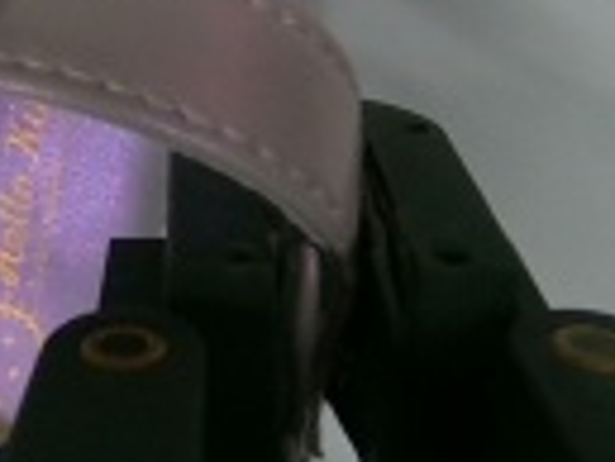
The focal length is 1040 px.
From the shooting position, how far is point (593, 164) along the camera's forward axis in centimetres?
14.2

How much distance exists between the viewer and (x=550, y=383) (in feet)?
0.236

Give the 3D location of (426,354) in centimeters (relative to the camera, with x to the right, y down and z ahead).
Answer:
(0.8, 0.9, 7.8)

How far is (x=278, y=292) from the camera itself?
8.1 cm

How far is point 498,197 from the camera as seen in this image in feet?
0.466

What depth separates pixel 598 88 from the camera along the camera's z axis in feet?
0.456

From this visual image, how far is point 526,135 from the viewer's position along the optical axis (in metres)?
0.140

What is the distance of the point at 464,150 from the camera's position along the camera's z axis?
5.51 inches

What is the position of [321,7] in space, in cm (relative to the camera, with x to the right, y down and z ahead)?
(0.2, -2.9, 13.3)

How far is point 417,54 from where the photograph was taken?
13.6 centimetres

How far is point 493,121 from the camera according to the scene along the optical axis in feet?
0.457
